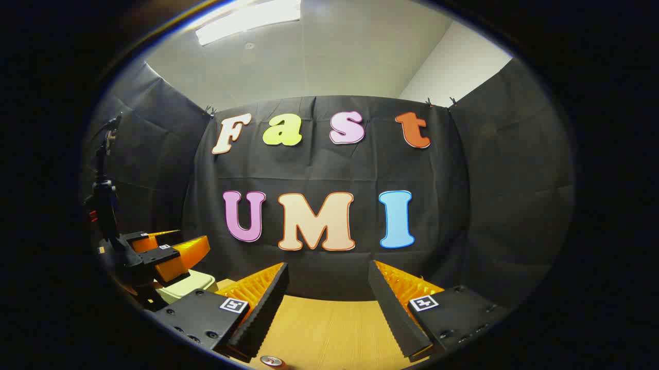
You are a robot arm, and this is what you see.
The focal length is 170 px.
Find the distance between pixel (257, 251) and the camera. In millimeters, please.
Roughly 734 millimeters.
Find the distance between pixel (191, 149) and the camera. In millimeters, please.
Roughly 799 millimeters.
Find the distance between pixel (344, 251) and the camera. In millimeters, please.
Roughly 688 millimeters.
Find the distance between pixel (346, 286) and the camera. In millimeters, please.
Roughly 672 millimeters.
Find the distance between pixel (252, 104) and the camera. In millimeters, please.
Roughly 895 millimeters.
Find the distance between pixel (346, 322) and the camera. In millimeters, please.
Roughly 500 millimeters.
